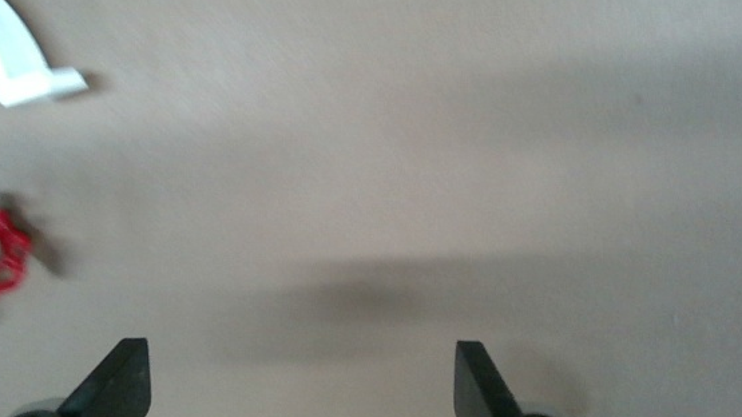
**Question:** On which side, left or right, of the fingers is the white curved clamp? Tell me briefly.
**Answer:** Pretty sure it's left.

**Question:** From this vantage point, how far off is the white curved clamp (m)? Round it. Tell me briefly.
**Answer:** About 0.22 metres from the camera.

